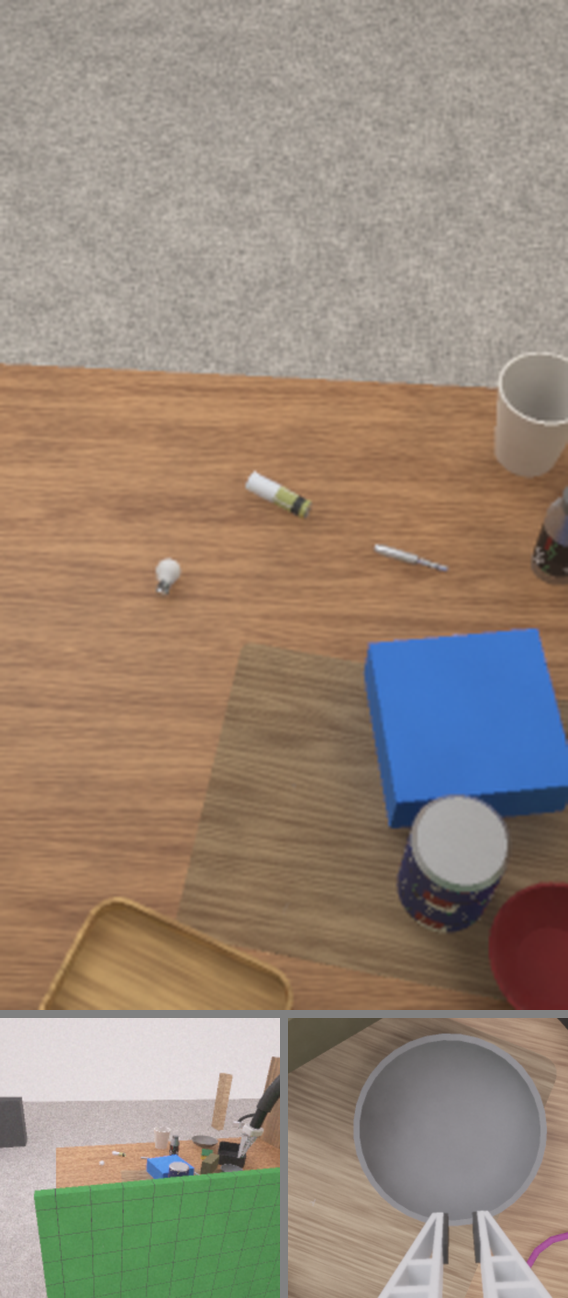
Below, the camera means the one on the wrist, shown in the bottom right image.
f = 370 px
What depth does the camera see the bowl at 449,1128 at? 7.9 inches.
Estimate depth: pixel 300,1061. 7.9 inches.
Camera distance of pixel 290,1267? 9.3 inches.
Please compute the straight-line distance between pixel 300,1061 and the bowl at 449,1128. 3.4 inches.
